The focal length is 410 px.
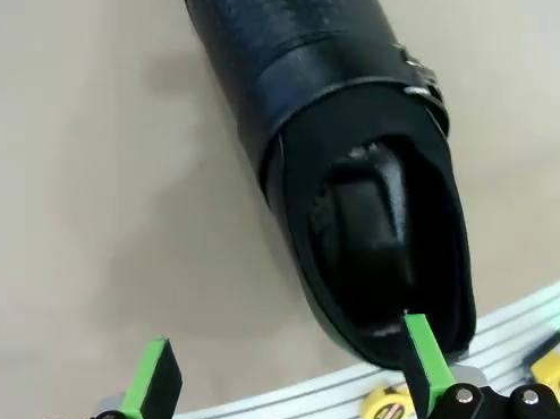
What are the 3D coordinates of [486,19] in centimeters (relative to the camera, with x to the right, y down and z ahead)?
(12.8, -11.9, 21.5)

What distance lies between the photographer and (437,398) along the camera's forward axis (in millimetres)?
97

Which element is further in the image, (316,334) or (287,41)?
(316,334)

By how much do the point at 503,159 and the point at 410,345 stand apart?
6.81 inches

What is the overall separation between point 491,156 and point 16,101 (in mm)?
279

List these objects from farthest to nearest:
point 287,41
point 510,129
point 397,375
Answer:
point 397,375
point 510,129
point 287,41

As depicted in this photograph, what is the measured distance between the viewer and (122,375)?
229 mm

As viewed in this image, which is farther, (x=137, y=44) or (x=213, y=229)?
(x=213, y=229)

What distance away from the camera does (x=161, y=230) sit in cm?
21.3

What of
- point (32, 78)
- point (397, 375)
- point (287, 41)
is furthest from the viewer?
point (397, 375)

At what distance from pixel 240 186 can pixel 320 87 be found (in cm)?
9.8

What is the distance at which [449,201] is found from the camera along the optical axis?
0.14 m

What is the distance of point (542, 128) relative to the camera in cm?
24.0

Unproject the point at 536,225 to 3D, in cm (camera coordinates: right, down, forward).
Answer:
(18.5, 1.1, 25.8)

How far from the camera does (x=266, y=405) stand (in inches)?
16.49

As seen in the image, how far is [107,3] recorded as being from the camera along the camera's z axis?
0.18 m

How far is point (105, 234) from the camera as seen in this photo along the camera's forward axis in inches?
8.18

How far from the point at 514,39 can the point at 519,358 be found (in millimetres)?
441

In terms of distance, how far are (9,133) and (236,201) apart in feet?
0.43

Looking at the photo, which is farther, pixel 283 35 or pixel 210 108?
pixel 210 108

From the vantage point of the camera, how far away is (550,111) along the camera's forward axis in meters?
0.24

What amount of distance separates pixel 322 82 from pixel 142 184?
0.12 meters

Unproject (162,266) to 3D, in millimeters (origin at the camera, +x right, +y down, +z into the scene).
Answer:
(-64, 31, 218)
